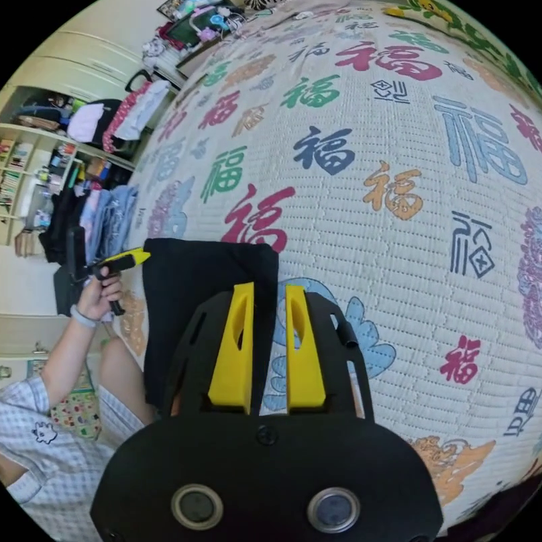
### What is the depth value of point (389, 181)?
The picture puts point (389, 181) at a depth of 0.158 m.

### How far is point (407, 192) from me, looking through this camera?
Point (407, 192) sits 0.149 m from the camera.

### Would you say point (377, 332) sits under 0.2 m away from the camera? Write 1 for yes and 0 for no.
1

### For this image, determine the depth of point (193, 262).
The camera is separated from point (193, 262) by 0.270 m.

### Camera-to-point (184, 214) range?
The z-distance from the camera to point (184, 214) is 0.320 m.

